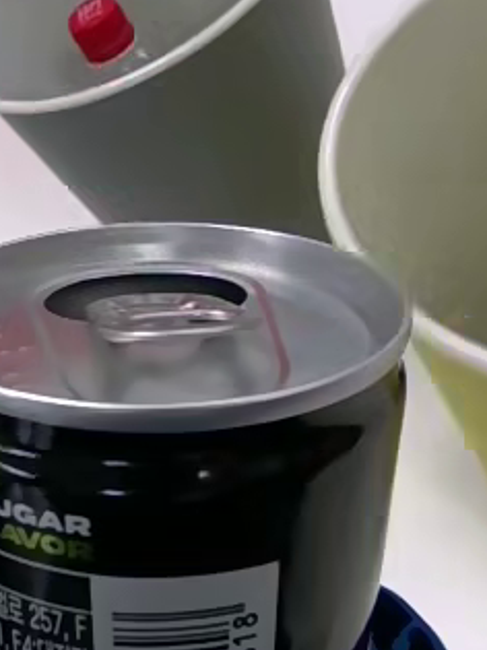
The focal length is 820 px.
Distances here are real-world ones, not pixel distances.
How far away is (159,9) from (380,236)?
290 millimetres

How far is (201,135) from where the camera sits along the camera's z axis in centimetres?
38.5

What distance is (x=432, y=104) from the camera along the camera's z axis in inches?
12.92

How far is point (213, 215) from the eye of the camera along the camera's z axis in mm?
434

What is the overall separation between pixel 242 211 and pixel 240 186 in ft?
0.06

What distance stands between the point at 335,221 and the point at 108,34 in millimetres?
231

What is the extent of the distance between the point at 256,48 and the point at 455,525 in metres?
0.25

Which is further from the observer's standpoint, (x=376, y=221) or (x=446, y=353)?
(x=376, y=221)

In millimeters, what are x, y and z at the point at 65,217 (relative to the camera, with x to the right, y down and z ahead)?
(-151, -91, 677)

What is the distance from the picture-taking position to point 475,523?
0.42 meters

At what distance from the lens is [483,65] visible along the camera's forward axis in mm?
331

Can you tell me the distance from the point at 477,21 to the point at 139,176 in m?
0.17

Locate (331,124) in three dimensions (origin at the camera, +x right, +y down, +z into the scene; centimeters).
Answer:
(3.0, -6.9, 28.6)

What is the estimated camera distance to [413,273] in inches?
13.73

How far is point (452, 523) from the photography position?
0.42m

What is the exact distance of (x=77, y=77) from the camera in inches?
17.91

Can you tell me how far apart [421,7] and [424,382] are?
0.23 meters

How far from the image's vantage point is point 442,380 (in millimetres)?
252

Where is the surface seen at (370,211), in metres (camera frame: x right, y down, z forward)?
(0.045, -0.041, 0.300)
